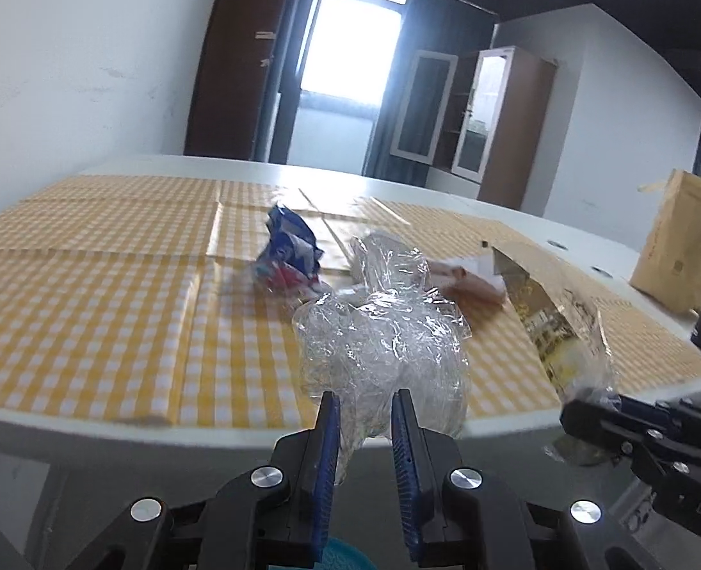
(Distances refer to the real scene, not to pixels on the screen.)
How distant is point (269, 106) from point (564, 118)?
7.885 feet

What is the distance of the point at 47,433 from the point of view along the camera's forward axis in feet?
0.555

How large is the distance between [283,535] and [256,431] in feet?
0.538

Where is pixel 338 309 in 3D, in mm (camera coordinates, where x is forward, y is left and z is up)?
(153, 4, -10)

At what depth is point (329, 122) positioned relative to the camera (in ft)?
11.878

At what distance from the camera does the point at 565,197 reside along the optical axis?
2.476 m

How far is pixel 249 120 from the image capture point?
2.332m

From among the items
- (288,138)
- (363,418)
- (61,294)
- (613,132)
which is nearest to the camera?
(363,418)

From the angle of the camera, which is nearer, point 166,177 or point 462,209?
point 166,177

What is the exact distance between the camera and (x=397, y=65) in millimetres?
3200

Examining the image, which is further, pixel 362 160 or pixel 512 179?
pixel 362 160

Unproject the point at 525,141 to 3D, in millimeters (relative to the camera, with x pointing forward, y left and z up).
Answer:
(2561, -1275, 1078)

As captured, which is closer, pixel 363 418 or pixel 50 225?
pixel 363 418

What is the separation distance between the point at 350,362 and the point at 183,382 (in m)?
0.156

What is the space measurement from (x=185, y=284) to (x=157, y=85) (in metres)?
1.533

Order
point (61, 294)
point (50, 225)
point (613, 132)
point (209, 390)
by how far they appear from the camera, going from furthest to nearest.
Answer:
1. point (613, 132)
2. point (50, 225)
3. point (61, 294)
4. point (209, 390)

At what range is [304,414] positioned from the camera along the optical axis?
24.2cm

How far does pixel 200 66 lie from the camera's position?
82.79 inches

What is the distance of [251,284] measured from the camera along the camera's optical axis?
1.306 ft

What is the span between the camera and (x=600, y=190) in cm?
248.9

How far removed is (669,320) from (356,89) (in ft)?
11.626

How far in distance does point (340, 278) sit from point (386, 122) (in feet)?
10.958

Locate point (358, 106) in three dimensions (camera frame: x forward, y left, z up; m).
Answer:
(3.593, -0.071, 1.755)
